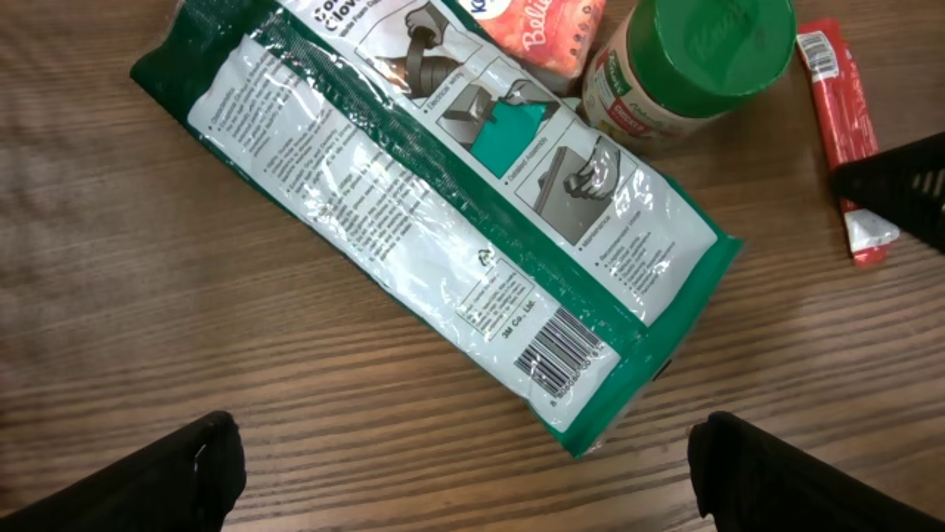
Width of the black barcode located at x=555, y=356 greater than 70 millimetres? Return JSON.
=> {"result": false}
